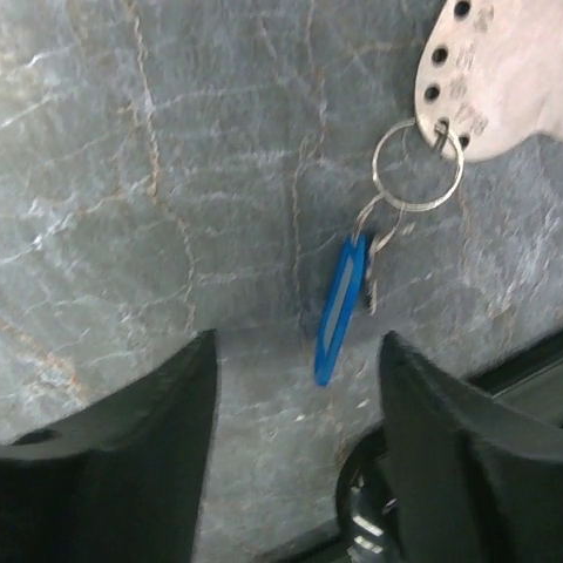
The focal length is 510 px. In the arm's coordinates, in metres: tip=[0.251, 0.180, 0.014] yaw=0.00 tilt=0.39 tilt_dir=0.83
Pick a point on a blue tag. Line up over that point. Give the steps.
Blue tag: pixel (345, 287)
Where the gripper would land: (291, 322)
Gap right in the image ≈ 0.014 m
Gap up in the image ≈ 0.015 m
Image right, in the arm's axes = (cos(yaw), sin(yaw)) = (cos(0.00), sin(0.00)) = (1.000, 0.000)
Image up, in the arm's axes = (-sin(yaw), cos(yaw)) = (0.000, 1.000)
Move = gap right × image right + gap up × image up = 0.014 × (1.000, 0.000) + 0.015 × (0.000, 1.000) = (0.014, 0.015) m
New position = tip + move = (0.251, 0.180) + (0.014, 0.015) = (0.265, 0.195) m
Length of the move = √(0.014² + 0.015²) = 0.021 m
Already lined up (within 0.02 m)? 0.021 ≥ 0.02, so no
